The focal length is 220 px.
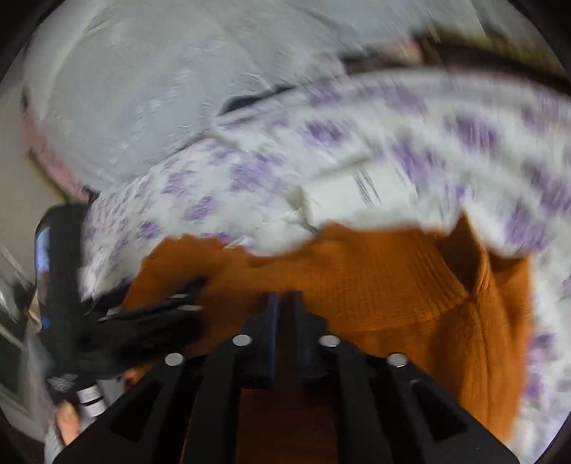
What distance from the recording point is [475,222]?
4.03 inches

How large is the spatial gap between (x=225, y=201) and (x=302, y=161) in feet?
0.32

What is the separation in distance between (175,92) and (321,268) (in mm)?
550

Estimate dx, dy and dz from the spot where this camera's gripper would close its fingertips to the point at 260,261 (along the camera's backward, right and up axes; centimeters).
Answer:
(-2.3, -2.0, 2.3)

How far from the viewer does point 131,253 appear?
0.840ft

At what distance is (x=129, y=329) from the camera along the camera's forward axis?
0.304 ft

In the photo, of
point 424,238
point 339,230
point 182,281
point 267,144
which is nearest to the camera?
point 424,238

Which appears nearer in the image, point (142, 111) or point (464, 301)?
point (464, 301)

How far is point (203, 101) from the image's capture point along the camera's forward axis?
413mm

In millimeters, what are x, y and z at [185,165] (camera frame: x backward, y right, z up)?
(-333, -177, 132)

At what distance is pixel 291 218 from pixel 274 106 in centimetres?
20.4

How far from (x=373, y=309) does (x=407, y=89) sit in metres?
0.23

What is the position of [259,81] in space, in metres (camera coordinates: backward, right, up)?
(-0.367, -0.058, 0.338)

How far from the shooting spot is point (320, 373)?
63mm

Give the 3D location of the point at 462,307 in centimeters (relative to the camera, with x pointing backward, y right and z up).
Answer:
(-7.1, 7.8, -2.9)

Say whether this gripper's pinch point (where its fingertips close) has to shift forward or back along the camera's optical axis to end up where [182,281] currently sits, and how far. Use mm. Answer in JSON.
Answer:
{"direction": "forward", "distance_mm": 35}

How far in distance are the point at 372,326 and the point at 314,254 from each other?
54mm

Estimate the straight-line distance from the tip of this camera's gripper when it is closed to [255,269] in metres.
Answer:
0.03

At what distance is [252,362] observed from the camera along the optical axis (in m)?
0.07

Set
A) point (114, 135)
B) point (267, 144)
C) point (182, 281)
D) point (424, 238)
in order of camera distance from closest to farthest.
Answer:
point (424, 238) < point (182, 281) < point (267, 144) < point (114, 135)

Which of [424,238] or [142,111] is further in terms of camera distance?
[142,111]

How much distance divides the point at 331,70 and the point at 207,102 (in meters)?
0.29

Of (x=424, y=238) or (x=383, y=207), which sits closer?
(x=424, y=238)

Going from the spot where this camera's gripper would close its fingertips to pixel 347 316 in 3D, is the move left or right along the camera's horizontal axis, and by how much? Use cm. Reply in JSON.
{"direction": "right", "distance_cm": 2.7}

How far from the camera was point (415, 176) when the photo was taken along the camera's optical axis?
143mm

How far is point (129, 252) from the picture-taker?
10.23 inches

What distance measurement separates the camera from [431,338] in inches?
2.94
